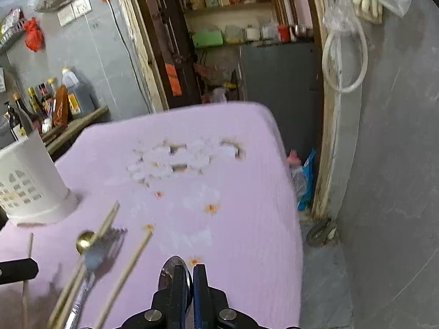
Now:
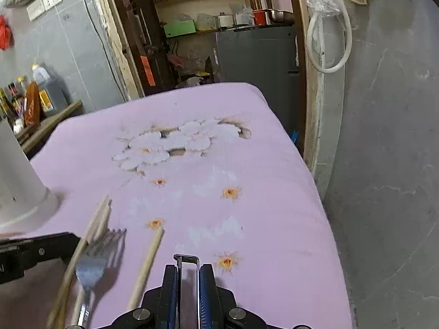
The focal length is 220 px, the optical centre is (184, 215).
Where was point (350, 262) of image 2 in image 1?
[355, 283]
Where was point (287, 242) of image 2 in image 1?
[247, 252]
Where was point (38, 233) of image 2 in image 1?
[57, 226]
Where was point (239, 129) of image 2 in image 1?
[236, 150]
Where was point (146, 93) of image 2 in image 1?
[168, 105]
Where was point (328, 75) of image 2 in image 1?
[345, 94]
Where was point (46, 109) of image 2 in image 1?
[74, 112]
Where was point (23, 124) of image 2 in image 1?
[51, 124]
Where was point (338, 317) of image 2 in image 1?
[279, 320]
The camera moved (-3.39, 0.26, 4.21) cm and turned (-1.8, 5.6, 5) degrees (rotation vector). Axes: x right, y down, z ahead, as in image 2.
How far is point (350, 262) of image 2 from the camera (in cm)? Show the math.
Same point in image 1: (355, 283)
Lens distortion: too large to triangulate
Estimated depth ≈ 72.2 cm
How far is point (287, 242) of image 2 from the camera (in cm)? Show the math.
Same point in image 1: (247, 252)
Lens distortion: too large to triangulate
Estimated depth ≈ 14.0 cm
